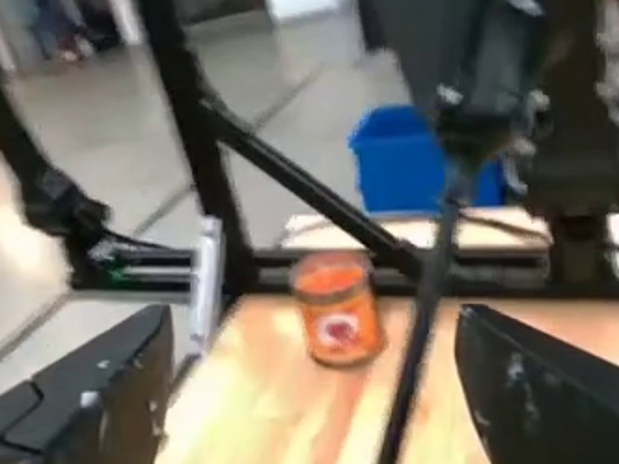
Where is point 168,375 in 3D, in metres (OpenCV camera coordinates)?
(-0.024, 0.025, 0.102)

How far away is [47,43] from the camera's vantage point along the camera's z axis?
554.0 centimetres

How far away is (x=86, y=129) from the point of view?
193.66 inches

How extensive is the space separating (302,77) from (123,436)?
5.123 m

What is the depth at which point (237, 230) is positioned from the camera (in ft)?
2.282

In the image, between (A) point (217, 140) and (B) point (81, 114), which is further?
(B) point (81, 114)

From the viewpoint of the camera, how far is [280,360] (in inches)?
24.14

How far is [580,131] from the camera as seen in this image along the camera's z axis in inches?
19.90

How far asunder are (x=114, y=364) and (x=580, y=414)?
58 millimetres

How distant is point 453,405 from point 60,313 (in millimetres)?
2437

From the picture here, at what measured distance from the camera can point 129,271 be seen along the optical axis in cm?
81.9

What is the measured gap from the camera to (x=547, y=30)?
146 mm

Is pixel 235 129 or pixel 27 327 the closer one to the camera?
pixel 235 129

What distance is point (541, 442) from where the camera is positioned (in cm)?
8.2

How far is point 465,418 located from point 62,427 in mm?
479

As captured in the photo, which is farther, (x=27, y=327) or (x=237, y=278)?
(x=27, y=327)

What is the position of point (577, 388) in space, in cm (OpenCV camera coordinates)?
(3.1, 1.8, 7.4)

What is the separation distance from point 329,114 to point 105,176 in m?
1.565

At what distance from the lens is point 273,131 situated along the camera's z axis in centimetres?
410.2

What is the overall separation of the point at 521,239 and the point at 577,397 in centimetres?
64.3

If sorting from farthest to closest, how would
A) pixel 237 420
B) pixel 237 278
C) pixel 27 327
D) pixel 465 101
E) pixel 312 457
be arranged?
1. pixel 27 327
2. pixel 237 278
3. pixel 237 420
4. pixel 312 457
5. pixel 465 101

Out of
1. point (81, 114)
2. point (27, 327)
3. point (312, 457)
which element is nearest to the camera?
point (312, 457)

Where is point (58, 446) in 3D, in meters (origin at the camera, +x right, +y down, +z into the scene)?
(-0.026, 0.022, 0.059)
